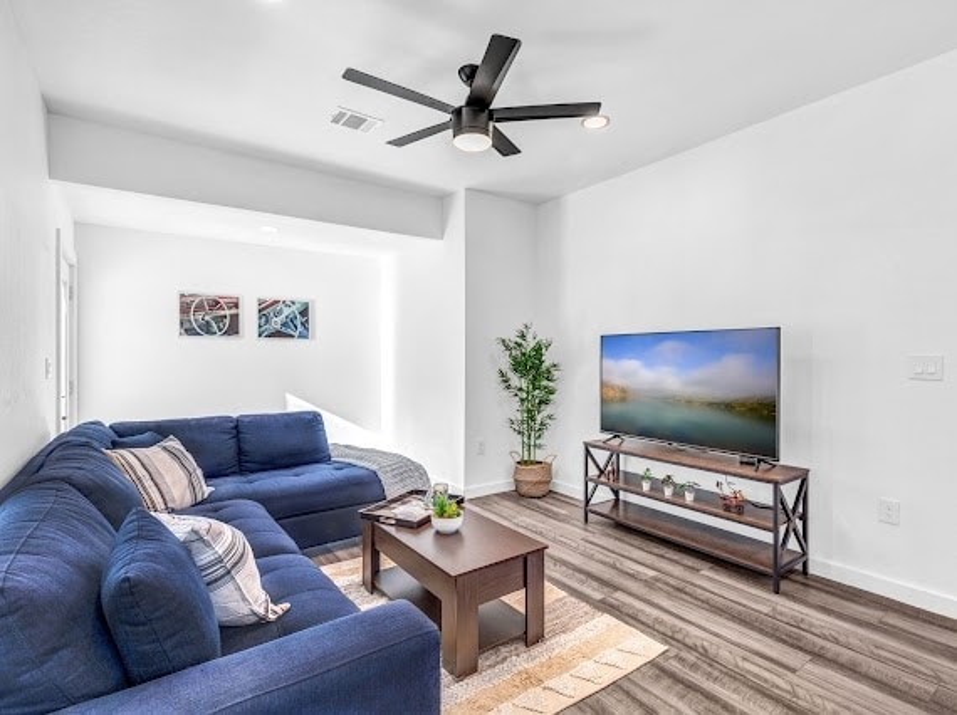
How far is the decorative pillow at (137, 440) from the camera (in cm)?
316.2
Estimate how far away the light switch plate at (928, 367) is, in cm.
258.2
